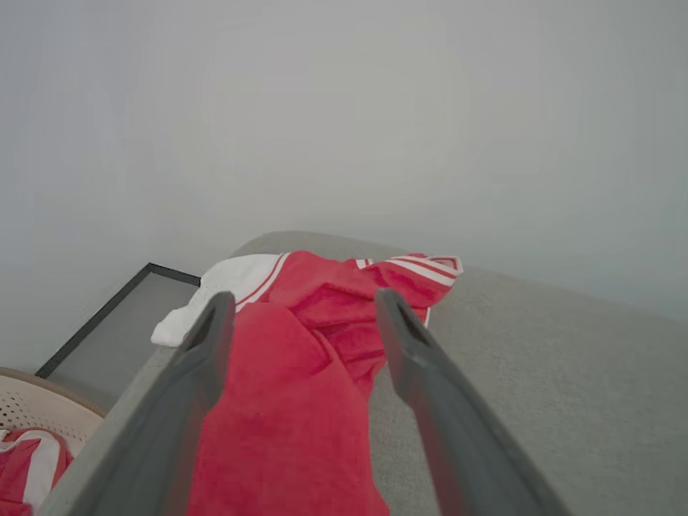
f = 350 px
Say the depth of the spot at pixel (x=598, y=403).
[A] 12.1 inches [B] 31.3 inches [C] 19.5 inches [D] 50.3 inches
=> [A]
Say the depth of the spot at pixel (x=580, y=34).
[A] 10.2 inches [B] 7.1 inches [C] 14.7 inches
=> [C]
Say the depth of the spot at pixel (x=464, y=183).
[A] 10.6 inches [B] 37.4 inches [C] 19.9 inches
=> [C]
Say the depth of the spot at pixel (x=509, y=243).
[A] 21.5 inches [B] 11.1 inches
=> [A]
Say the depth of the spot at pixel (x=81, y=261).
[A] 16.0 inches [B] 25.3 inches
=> [B]
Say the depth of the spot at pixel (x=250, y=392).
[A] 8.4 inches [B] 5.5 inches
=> [A]
